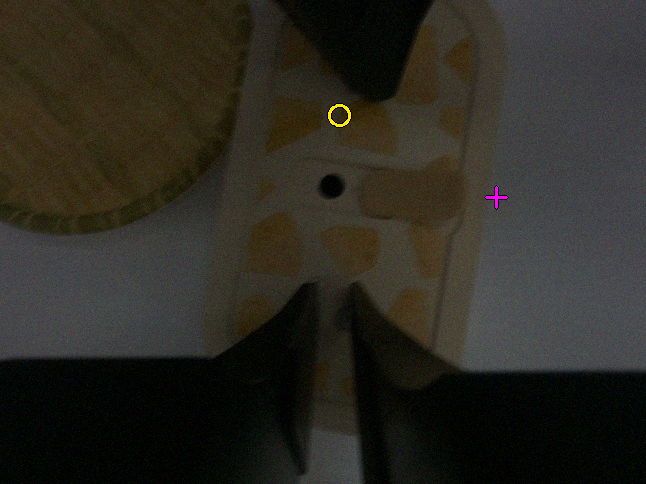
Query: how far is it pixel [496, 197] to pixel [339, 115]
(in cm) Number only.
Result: 9.5
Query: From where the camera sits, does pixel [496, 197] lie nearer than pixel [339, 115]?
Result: no
